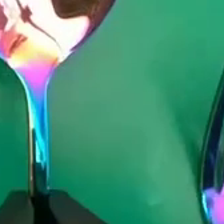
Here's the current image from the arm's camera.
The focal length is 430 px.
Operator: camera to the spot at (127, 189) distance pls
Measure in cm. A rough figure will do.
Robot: 13 centimeters.
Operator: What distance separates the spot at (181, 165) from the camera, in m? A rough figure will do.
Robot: 0.14 meters.
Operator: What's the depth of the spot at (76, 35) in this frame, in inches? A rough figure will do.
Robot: 4 inches.
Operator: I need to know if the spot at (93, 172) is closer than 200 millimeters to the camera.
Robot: Yes.
